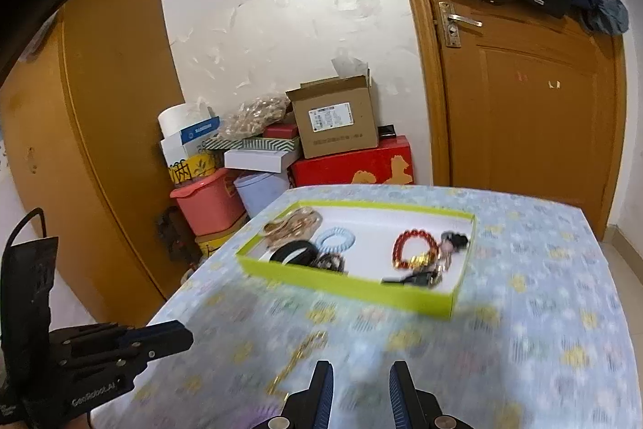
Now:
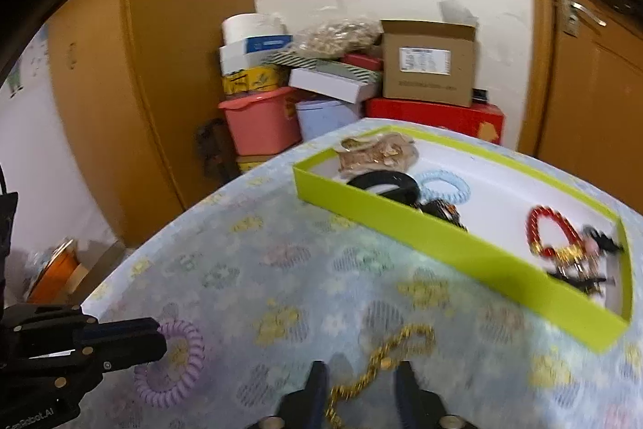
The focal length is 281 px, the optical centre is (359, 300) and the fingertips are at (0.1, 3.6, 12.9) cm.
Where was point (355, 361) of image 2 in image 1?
[284, 360]
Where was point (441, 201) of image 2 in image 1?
[331, 253]
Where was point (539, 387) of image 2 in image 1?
[394, 350]
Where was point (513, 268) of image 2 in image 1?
[365, 286]
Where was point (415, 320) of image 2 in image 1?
[315, 331]
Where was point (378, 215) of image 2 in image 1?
[291, 276]
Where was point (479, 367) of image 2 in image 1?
[352, 348]
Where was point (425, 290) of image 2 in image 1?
[321, 314]
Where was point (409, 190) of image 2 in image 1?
[311, 251]
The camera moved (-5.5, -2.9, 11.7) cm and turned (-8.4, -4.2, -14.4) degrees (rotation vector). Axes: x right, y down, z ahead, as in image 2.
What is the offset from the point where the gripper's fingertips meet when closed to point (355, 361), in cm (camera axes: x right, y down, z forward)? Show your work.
Same point in image 1: (284, 360)
Lens distortion: small
Corrected for the turn = (284, 360) rotated by (8.4, 4.2, 14.4) degrees = (299, 300)
Disparity in y = 300 - 361 = -61 px
Pixels from centre = 300 - 300 = 0 px
Depth = (focal length * move down - pixels from centre * move ahead) / disparity = (281 * (-2.9) - 0 * 11.7) / (-61) = (-814.9 - 0) / (-61) = -814.9 / (-61) = 13.4 cm
Right of the camera = (x - centre x) * depth / focal length = (355 - 359) * 13.4 / 281 = -0.2 cm
Down from the camera = (y - centre y) * depth / focal length = (361 - 300) * 13.4 / 281 = 2.9 cm
Offset = (right, down, depth) - fingertips = (-0.2, 2.9, 13.4) - (0.1, 3.6, 12.9) = (-0.3, -0.7, 0.5) cm
Is that point where the fingertips would close? maybe
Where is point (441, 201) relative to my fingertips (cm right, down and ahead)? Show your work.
Same point in image 1: (331, 253)
Lens distortion: too large to triangulate
Depth: about 20.4 cm
Right of the camera: about 6.5 cm
Down from the camera: about -7.8 cm
Offset = (right, down, depth) - fingertips = (6.5, -7.8, 20.4) - (0.1, 3.6, 12.9) = (6.4, -11.4, 7.5) cm
Is that point where the fingertips would close? no
